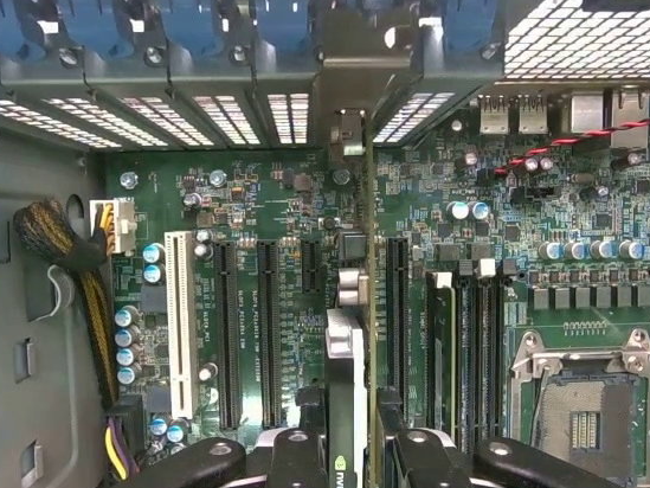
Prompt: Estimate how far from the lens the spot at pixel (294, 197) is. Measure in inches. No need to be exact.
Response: 9 inches from the camera.

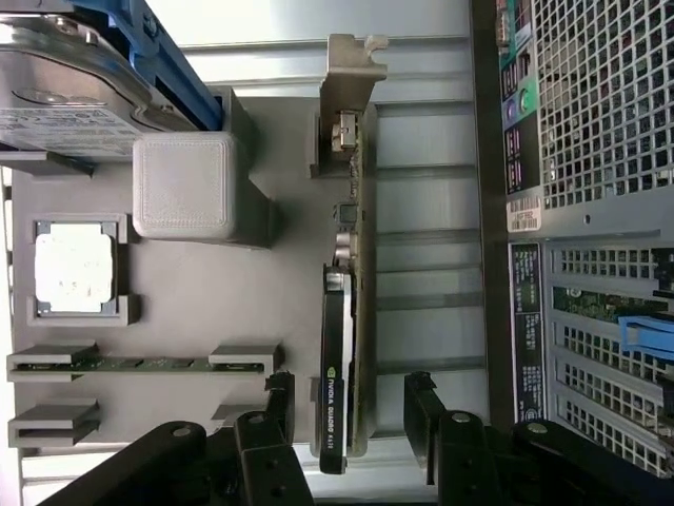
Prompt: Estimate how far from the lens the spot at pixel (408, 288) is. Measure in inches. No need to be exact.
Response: 10 inches from the camera.

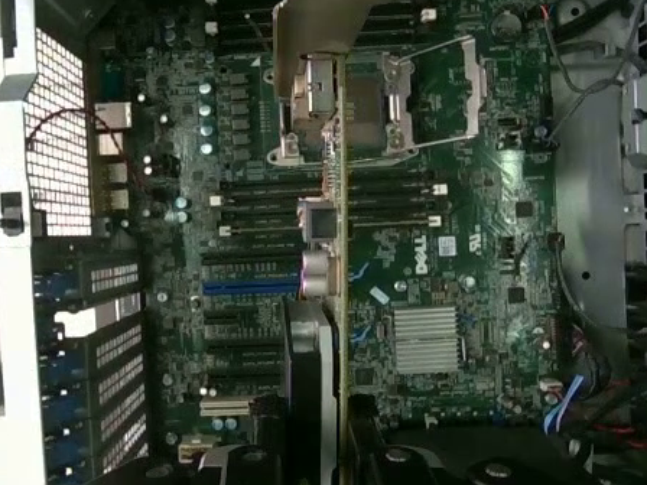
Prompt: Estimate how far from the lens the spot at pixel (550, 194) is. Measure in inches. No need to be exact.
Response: 16 inches from the camera.

